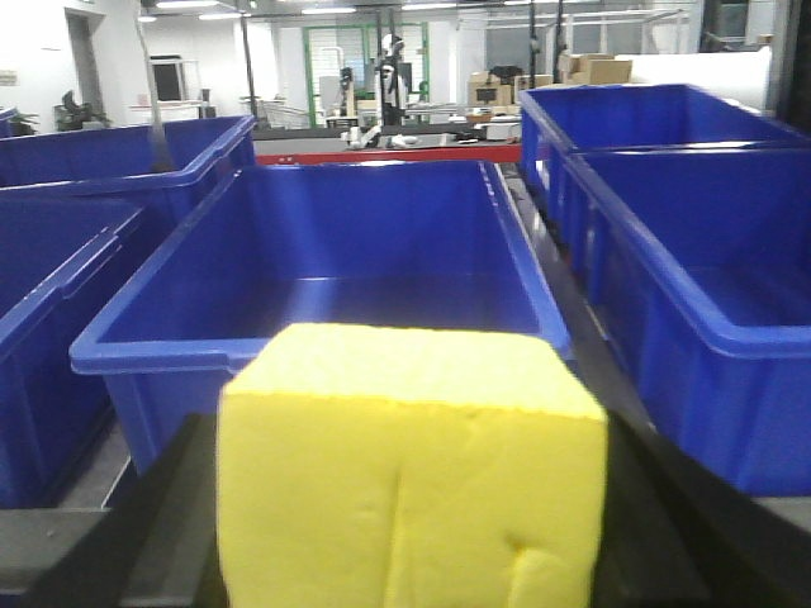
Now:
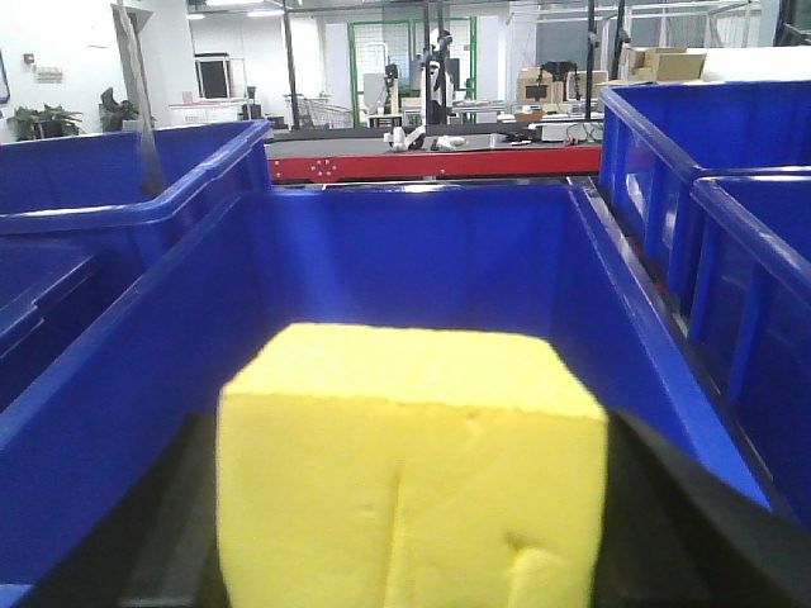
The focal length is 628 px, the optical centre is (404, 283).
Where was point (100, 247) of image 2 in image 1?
[145, 205]
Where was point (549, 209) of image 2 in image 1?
[471, 179]
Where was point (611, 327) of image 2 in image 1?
[501, 244]
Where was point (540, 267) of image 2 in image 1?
[466, 223]
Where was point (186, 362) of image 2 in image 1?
[214, 283]
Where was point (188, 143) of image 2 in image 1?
[190, 134]
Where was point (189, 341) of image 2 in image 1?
[215, 269]
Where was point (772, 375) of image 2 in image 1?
[610, 280]
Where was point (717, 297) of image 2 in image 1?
[585, 236]
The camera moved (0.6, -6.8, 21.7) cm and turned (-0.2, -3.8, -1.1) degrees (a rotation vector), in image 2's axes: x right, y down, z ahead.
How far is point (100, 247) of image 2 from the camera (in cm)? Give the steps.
Same point in image 1: (145, 205)
Lens distortion: small
Without the rotation = (145, 205) rotated by (0.2, 3.8, 1.1) degrees = (194, 200)
Disparity in x = 194 - 100 = 94 px
Pixels from centre = 194 - 404 = -210 px
Depth = (focal length * move right - pixels from centre * move ahead) / disparity = (628 * 0.6 - (-210) * 21.7) / 94 = (376.8 - (-4557)) / 94 = 4933.8 / 94 = 52.5 cm
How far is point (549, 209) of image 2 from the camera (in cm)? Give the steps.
Same point in image 1: (471, 179)
Lens distortion: small
Without the rotation = (471, 179) rotated by (0.2, 3.8, 1.1) degrees = (516, 177)
Disparity in x = 516 - 549 = -33 px
Pixels from centre = 516 - 404 = 112 px
Depth = (focal length * move right - pixels from centre * move ahead) / disparity = (628 * 0.6 - 112 * 21.7) / (-33) = (376.8 - 2430.4) / (-33) = -2053.6 / (-33) = 62.2 cm
